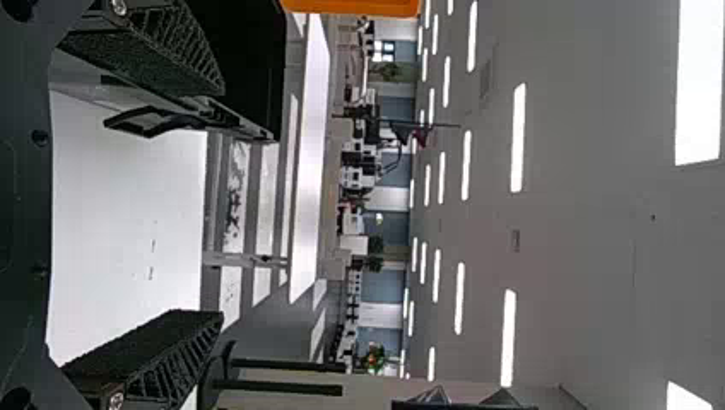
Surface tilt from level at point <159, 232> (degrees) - 0°
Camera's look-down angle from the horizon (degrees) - 1°
